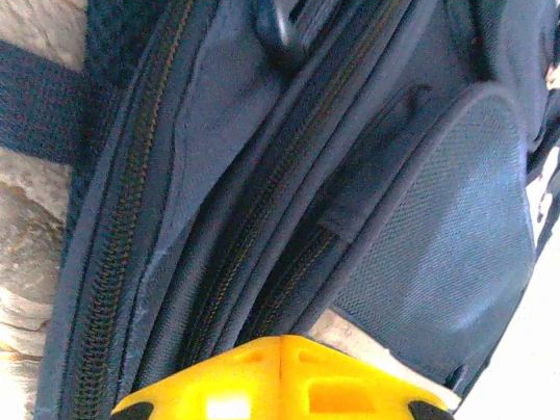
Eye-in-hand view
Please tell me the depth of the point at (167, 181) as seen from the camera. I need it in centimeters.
10.0 centimeters
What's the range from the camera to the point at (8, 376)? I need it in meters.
0.131 meters
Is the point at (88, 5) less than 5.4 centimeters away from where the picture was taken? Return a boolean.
false
